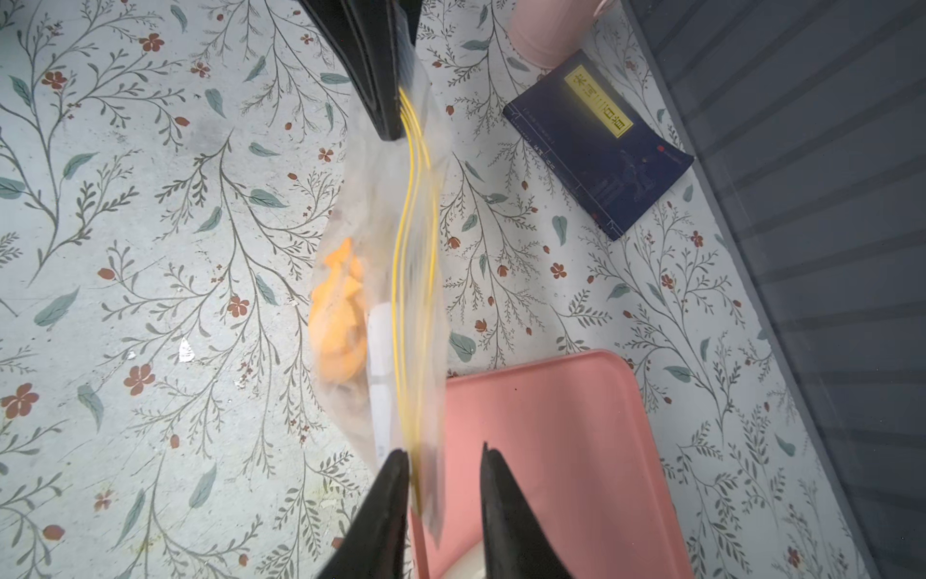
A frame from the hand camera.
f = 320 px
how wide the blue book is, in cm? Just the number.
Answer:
17.9
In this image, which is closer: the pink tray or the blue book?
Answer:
pink tray
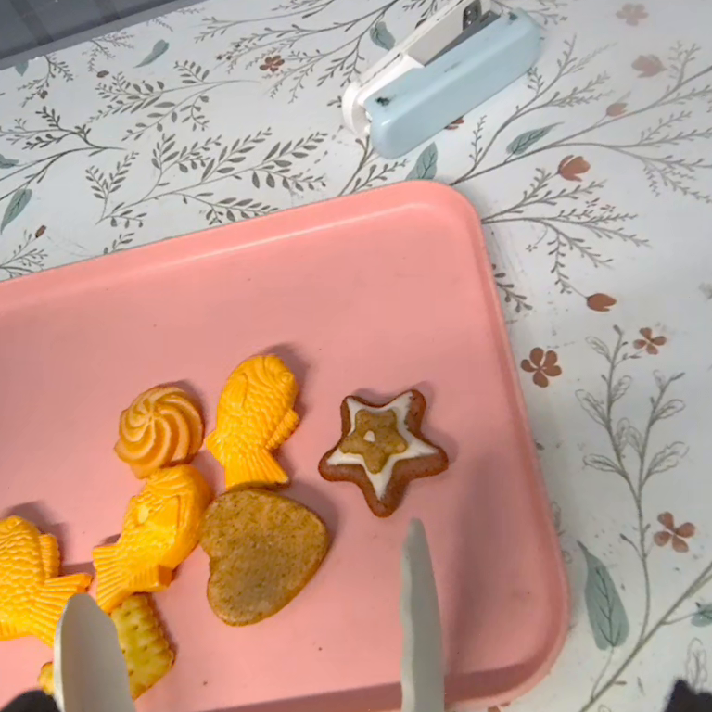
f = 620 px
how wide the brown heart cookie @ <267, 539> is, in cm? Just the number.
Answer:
4.6
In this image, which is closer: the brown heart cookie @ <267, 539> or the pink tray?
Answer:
brown heart cookie
